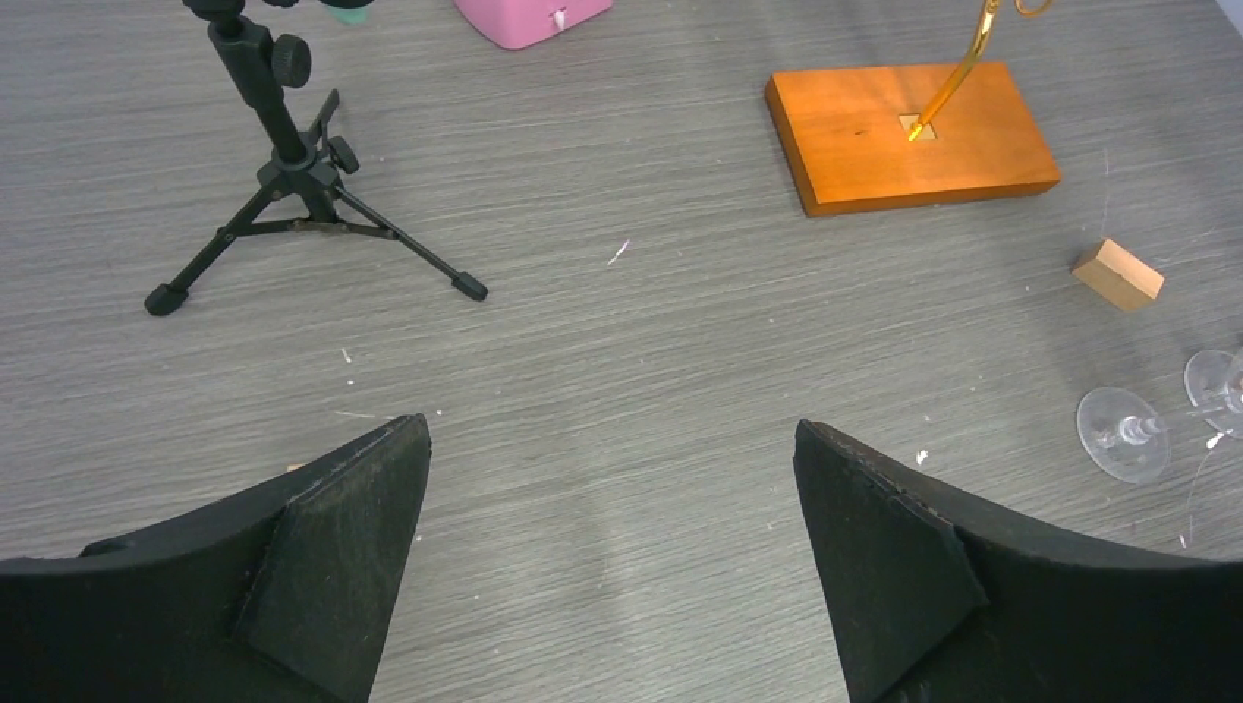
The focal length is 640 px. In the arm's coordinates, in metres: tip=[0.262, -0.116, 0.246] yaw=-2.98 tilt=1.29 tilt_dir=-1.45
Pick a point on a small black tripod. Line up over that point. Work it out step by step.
Small black tripod: pixel (270, 65)
Going straight down, the gripper lands at: (558, 548)
Error right in the image: about -0.144 m
Error up in the image: about 0.188 m
Image right, in the arm's axes = (cos(yaw), sin(yaw)) = (cos(-2.98), sin(-2.98)) = (-0.987, -0.161)
Image up, in the arm's axes = (-sin(yaw), cos(yaw)) = (0.161, -0.987)
Move = error right * image right + error up * image up = -0.144 * (-0.987, -0.161) + 0.188 * (0.161, -0.987) = (0.172, -0.162) m
Goal = tip + move = (0.262, -0.116) + (0.172, -0.162) = (0.434, -0.278) m
Distance to move = sqrt(0.172^2 + (-0.162)^2) = 0.236 m
Already lined up (within 0.02 m)? 0.236 >= 0.02, so no
